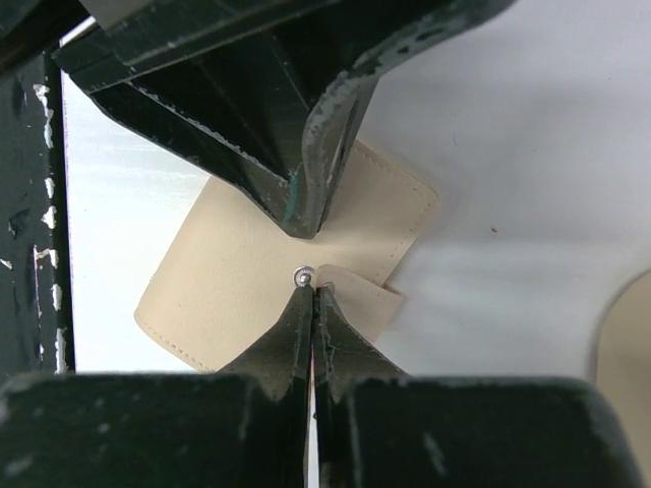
does point (18, 180) sit closer to the lens than point (263, 149) does
Write 1 for yes and 0 for no.

0

How far is point (263, 149) from the nearby tan tray located at (625, 314)? A rough figure will do.

14 centimeters

I want to know how far the nearby tan tray located at (625, 314) is from the camera. A rough figure will do.

16 centimeters

Estimate the camera's range to point (462, 202). A rough figure will do.

17 centimeters

